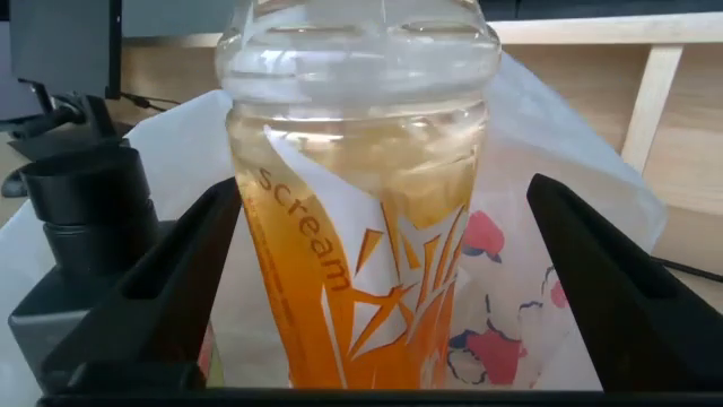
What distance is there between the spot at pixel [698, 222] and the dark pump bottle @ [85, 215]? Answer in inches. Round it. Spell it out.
Seventeen inches
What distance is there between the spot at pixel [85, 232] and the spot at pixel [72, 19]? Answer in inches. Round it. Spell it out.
Twenty-two inches
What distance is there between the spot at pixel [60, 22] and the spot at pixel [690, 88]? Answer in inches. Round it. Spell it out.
Twenty-nine inches
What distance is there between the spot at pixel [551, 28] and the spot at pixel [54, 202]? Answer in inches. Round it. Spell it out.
Fourteen inches
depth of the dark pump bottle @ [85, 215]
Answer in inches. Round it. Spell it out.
Four inches
